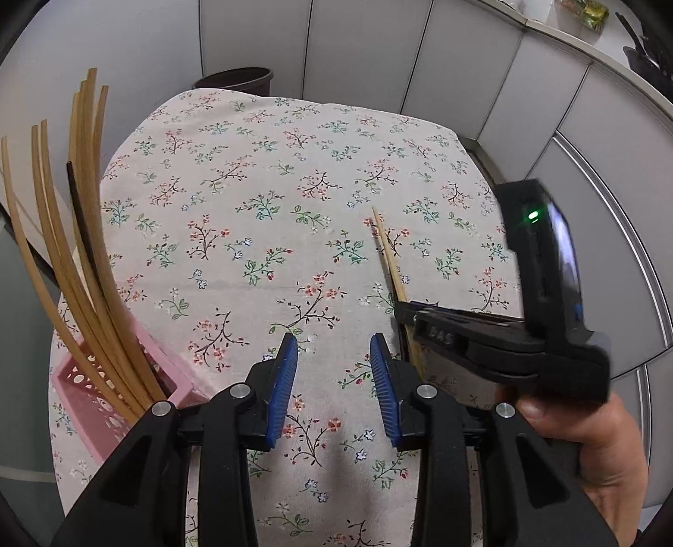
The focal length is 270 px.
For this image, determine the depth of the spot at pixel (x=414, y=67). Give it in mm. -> It's 748 millimetres away.
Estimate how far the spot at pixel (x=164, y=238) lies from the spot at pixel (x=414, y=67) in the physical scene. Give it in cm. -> Close to 101.1 centimetres.
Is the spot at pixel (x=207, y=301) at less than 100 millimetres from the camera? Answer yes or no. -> no
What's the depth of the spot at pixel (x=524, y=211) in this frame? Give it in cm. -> Roughly 10.9 centimetres from the viewpoint.
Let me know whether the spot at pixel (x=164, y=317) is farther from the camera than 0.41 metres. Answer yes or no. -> no
